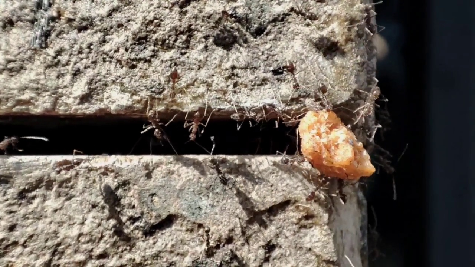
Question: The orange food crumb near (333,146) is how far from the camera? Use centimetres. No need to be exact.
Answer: 10 centimetres

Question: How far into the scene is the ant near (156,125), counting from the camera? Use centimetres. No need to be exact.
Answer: 11 centimetres

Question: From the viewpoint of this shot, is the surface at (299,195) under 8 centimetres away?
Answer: nope

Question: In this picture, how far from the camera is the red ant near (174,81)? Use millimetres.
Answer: 106 millimetres

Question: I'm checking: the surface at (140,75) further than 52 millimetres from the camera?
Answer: yep

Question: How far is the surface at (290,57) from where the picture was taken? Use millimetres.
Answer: 106 millimetres

